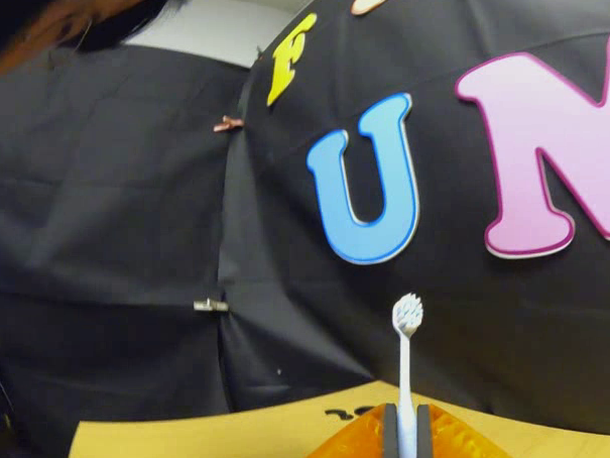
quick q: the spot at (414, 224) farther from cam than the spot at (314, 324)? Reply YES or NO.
NO
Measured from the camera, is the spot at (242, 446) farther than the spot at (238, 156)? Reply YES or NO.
NO
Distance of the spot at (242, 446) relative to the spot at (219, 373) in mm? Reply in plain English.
Roughly 600 mm in a straight line.
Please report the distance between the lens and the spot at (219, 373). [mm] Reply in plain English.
I'd say 993 mm.
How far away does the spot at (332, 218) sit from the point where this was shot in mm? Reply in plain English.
Roughly 661 mm from the viewpoint.
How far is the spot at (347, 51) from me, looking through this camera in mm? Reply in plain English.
It's 634 mm away.
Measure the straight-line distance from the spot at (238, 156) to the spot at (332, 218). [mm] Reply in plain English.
roughly 620 mm
